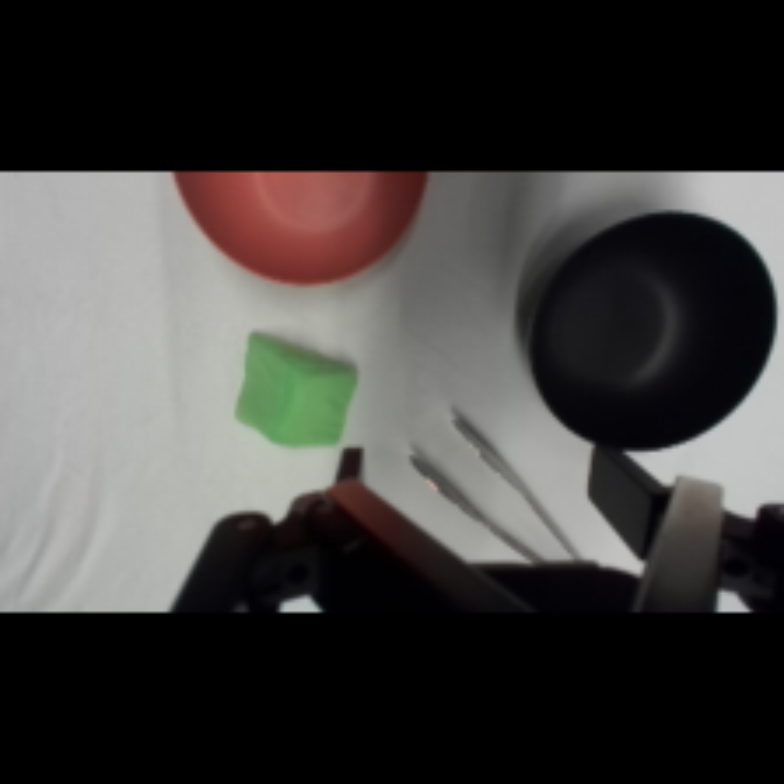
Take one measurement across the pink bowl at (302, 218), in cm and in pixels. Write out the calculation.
Physical size ≈ 14.6 cm
Opposite edges: (201, 227), (407, 227)
Size in pixels = 407 - 201 = 206 px
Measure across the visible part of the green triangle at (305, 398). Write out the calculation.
Physical size ≈ 9.4 cm
Opposite edges: (243, 379), (347, 411)
Size in pixels = √((347 - 243)² + (411 - 379)²) = 109 px
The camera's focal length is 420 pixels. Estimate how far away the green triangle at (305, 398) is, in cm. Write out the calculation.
Distance = focal length · physical size / size in pixels = 420 · 9.4 / 109 = 36.2 cm
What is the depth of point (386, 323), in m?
0.373
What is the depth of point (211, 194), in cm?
30.7
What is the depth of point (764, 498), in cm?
41.6
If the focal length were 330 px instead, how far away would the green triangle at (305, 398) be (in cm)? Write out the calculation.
Distance = focal length · physical size / size in pixels = 330 · 9.4 / 109 = 28.5 cm
